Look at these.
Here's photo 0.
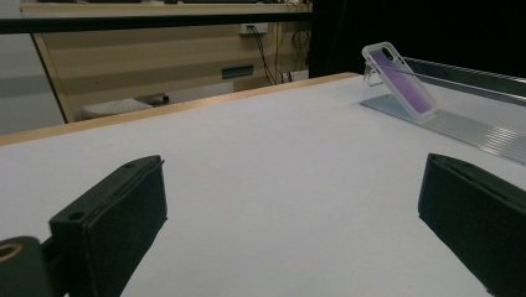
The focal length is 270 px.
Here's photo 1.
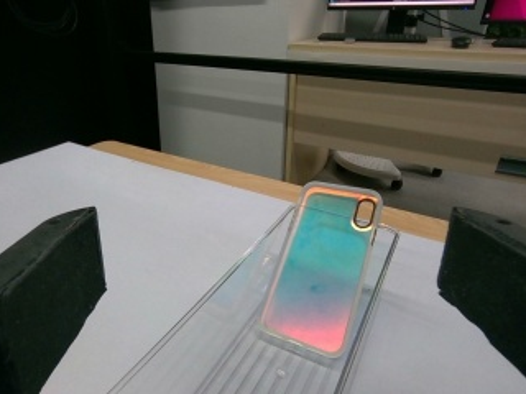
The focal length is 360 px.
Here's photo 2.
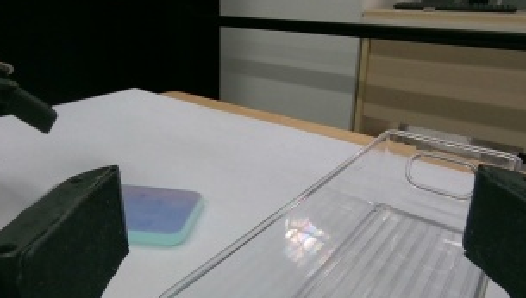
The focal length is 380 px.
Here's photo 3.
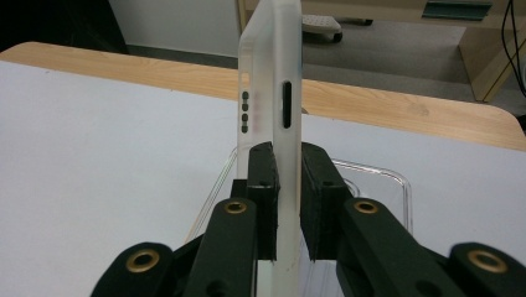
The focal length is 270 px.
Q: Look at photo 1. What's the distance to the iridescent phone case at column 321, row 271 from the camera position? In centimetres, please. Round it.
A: 31 cm
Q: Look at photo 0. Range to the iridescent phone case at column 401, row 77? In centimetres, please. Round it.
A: 43 cm
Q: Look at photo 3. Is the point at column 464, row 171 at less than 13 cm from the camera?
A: no
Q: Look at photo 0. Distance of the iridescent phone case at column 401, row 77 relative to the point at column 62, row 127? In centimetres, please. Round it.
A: 55 cm
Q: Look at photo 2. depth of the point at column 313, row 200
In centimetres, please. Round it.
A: 22 cm
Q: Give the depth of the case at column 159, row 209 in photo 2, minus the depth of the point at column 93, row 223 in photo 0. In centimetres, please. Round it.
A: 26 cm
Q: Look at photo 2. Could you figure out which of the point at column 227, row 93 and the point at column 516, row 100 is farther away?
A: the point at column 227, row 93
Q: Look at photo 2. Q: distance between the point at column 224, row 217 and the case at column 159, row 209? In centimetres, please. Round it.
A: 6 cm
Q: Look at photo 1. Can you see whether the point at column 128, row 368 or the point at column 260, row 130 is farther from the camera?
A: the point at column 260, row 130
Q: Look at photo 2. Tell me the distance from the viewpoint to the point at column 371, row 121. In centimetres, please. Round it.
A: 161 cm
